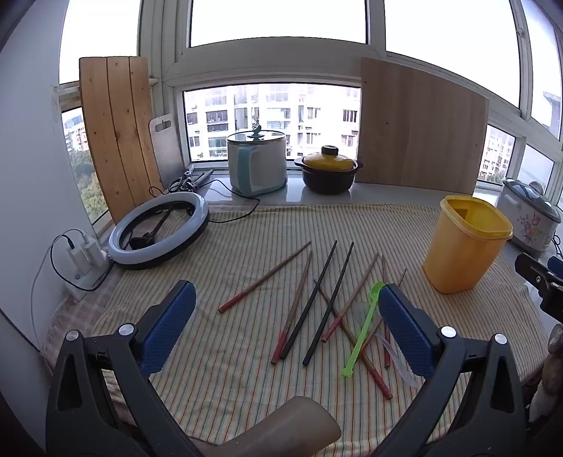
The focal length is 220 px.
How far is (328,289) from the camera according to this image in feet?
1.092

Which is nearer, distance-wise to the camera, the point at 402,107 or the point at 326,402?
the point at 326,402

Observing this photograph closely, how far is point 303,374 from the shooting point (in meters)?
0.222

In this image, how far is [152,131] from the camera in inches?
21.37

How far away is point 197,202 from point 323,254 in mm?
283

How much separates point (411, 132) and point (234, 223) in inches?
23.90

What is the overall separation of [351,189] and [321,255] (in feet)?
1.045

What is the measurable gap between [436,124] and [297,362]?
77.4 centimetres

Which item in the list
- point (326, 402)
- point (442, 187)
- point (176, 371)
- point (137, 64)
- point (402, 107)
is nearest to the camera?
point (326, 402)

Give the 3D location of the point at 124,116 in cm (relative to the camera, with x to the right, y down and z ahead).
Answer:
(-40.6, -28.2, 40.8)

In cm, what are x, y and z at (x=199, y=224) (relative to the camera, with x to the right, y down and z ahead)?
(-15.6, -0.6, 40.2)

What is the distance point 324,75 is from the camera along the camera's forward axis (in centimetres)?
54.6

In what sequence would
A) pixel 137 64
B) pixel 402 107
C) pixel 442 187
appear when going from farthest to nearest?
pixel 442 187, pixel 402 107, pixel 137 64

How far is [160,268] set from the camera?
35.5 centimetres

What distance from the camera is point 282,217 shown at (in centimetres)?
50.0

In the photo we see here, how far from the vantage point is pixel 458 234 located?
245mm

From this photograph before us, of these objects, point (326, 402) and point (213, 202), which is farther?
point (213, 202)

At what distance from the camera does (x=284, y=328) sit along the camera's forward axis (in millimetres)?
273

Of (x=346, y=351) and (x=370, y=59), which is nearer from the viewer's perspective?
(x=346, y=351)

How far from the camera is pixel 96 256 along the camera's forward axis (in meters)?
0.308

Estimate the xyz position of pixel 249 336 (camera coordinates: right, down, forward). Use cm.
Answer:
(-4.2, 14.3, 26.5)

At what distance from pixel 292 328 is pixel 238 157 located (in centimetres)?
39.7

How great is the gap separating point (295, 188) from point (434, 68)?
2.307ft
